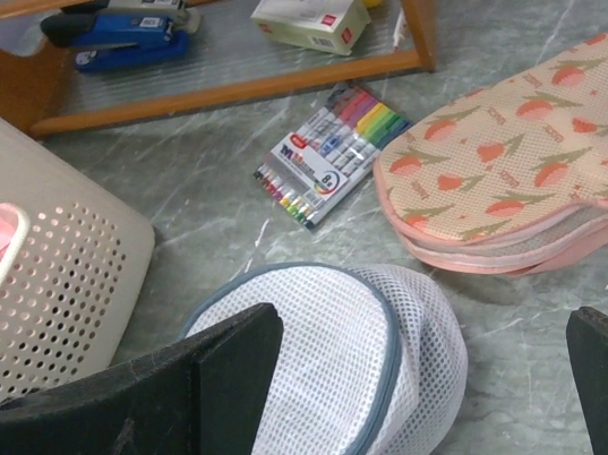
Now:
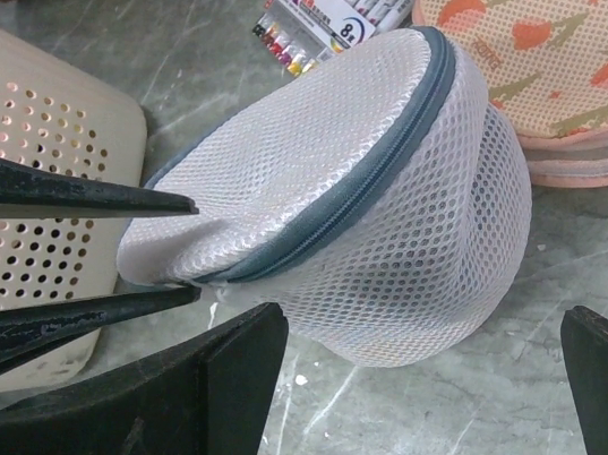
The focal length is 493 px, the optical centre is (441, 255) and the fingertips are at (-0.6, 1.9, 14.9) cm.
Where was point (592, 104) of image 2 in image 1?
[486, 223]
